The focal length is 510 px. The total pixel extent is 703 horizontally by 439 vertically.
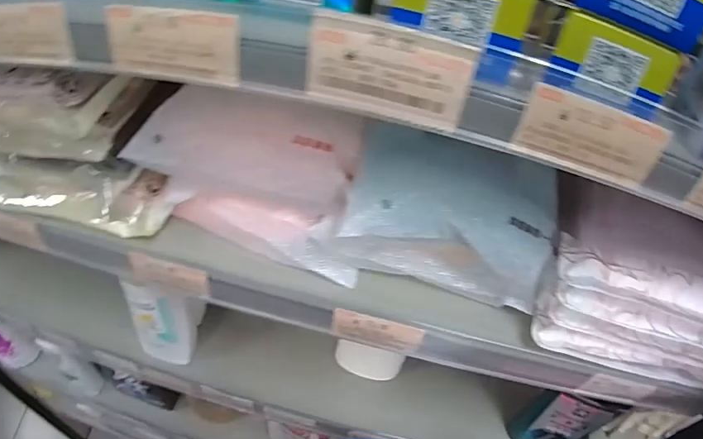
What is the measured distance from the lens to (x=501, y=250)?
27.4 cm

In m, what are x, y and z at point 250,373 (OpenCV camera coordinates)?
(-0.103, 0.155, 0.492)

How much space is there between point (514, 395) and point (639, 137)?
0.423 meters

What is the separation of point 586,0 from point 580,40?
0.015m

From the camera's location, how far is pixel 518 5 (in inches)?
5.98

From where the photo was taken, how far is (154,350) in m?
0.474

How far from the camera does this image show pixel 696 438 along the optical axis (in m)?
0.310

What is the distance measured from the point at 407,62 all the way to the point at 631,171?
94 millimetres

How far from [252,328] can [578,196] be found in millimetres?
360

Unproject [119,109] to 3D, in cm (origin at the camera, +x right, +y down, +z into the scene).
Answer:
(-13.3, -6.7, 27.0)

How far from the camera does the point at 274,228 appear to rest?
0.315m

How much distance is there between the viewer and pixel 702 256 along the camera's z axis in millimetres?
263

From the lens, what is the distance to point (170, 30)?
0.172 metres

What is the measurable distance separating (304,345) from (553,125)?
411 millimetres

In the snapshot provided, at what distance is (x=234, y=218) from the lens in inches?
12.53

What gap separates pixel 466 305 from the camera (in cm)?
31.9

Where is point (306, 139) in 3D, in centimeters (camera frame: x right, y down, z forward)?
(-2.4, -4.3, 27.2)
